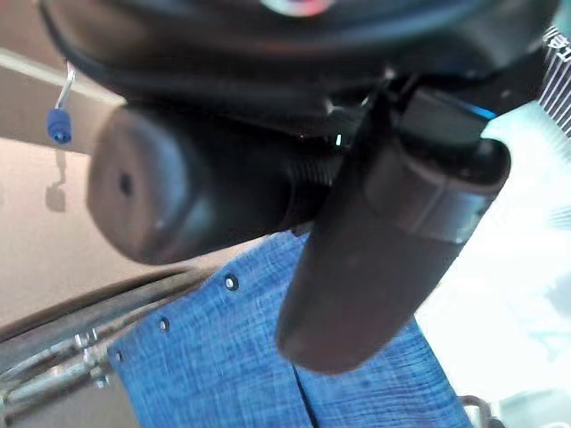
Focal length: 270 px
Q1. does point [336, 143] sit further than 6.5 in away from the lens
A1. no

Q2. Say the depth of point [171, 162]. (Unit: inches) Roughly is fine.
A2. about 2 in

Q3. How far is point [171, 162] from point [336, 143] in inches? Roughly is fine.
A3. about 2 in

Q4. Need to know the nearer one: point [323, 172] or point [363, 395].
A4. point [323, 172]

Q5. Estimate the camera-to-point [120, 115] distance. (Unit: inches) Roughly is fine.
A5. about 2 in

